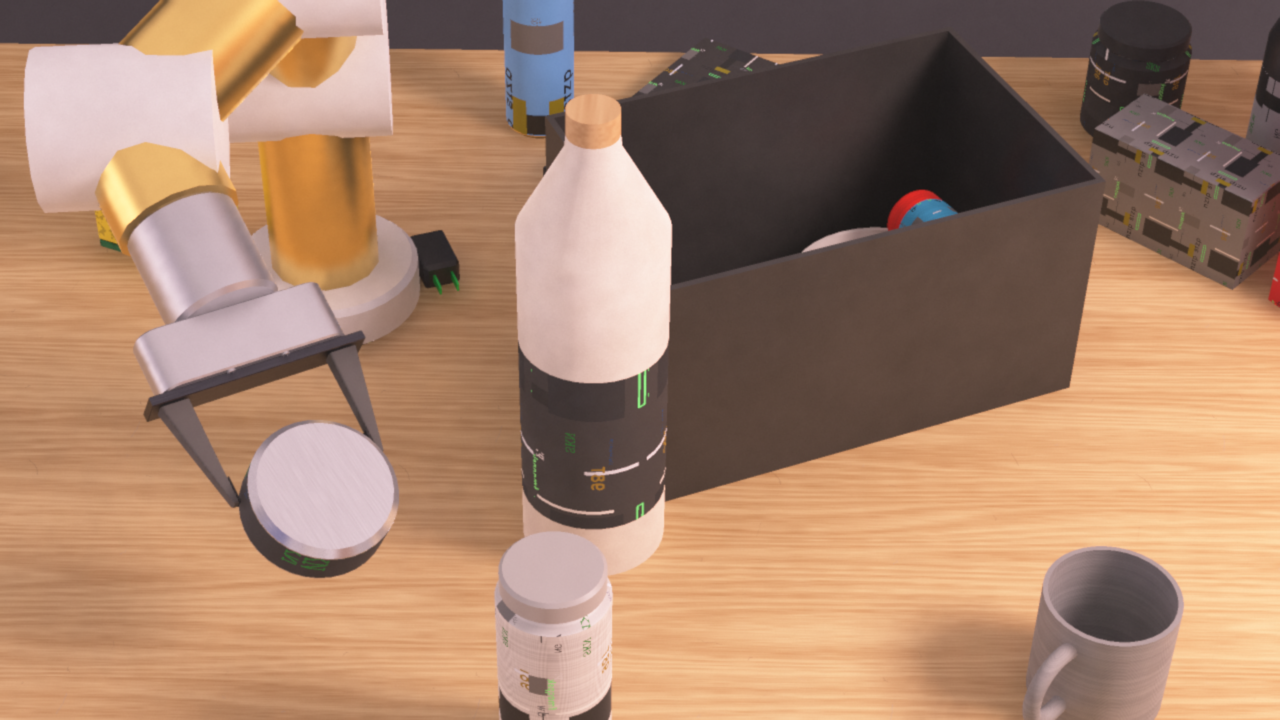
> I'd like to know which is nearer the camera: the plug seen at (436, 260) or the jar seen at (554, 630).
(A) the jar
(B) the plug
A
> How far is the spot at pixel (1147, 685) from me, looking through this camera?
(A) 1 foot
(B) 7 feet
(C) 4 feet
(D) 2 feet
C
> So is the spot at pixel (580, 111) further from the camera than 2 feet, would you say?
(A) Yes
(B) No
A
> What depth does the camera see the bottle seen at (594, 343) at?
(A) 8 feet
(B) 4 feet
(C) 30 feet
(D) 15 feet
B
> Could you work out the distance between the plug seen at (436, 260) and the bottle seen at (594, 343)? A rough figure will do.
1 foot
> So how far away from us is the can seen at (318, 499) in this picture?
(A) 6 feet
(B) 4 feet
B
